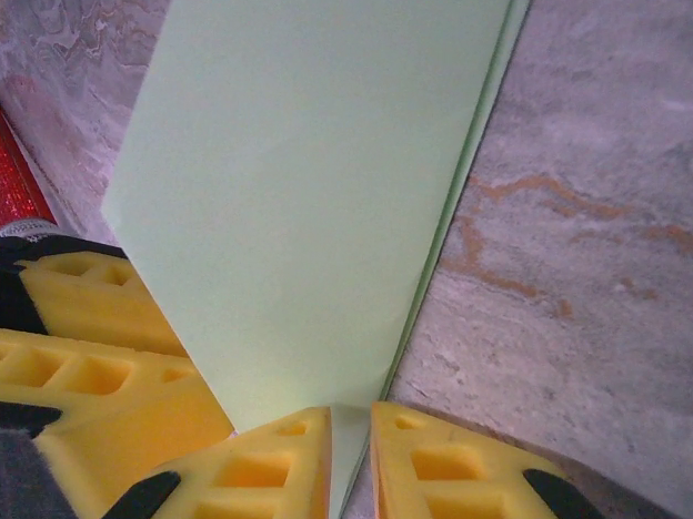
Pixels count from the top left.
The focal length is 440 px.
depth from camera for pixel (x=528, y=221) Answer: The photo places pixel (x=528, y=221) at a depth of 2.5 inches.
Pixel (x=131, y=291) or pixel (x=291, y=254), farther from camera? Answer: For pixel (x=131, y=291) versus pixel (x=291, y=254), the deeper object is pixel (x=131, y=291).
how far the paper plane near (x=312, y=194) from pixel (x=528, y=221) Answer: From the paper plane near (x=312, y=194) to pixel (x=528, y=221) it is 1.5 inches.
